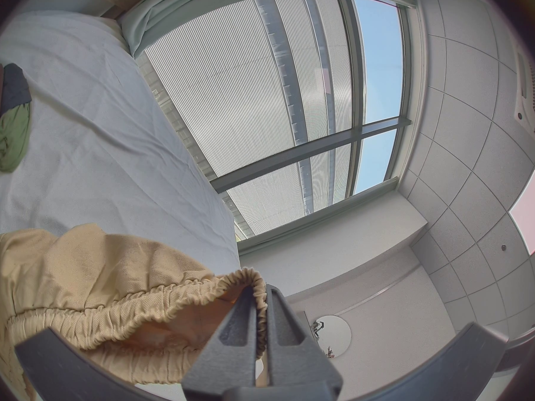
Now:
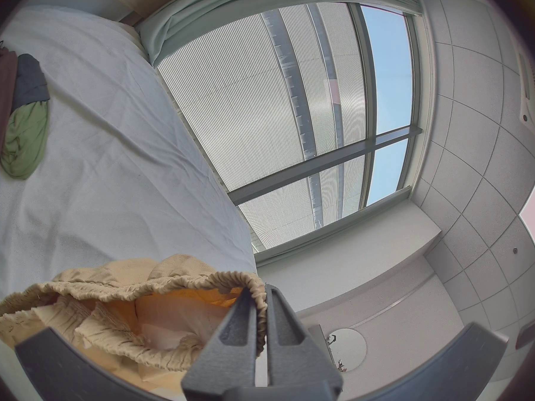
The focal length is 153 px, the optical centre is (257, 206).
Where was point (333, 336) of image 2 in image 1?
[320, 323]
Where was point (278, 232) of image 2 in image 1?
[264, 219]
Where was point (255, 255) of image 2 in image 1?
[241, 242]
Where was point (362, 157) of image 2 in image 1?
[348, 145]
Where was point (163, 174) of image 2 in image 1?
[138, 162]
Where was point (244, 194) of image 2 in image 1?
[232, 179]
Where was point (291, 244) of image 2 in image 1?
[278, 231]
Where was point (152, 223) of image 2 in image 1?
[124, 208]
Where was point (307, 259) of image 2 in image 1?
[294, 246]
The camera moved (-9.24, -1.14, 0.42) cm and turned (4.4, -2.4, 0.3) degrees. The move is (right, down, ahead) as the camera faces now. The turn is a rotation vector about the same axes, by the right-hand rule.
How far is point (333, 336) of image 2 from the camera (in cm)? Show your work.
Same point in image 1: (320, 323)
Lens distortion: too large to triangulate
Depth by eye ~ 160.7 cm
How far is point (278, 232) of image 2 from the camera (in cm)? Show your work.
Same point in image 1: (264, 219)
Lens distortion: small
Without the rotation = (264, 219) rotated by (-4.4, 2.4, -0.3) degrees = (271, 231)
Shift in x = 271 - 278 = -7 px, too small to triangulate
Depth by eye ~ 189.8 cm
